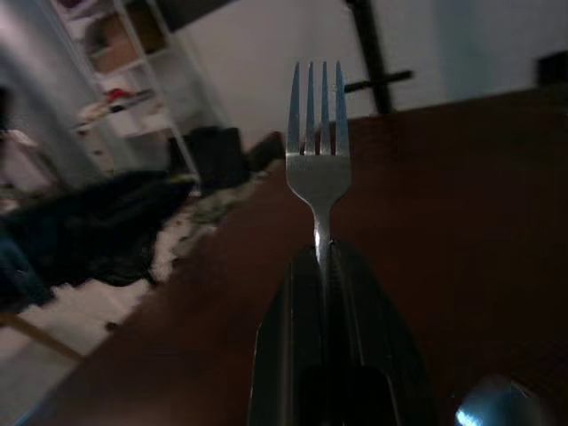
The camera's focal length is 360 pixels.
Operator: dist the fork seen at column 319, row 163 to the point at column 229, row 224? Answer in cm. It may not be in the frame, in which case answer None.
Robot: 36
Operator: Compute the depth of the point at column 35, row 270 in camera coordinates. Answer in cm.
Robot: 18
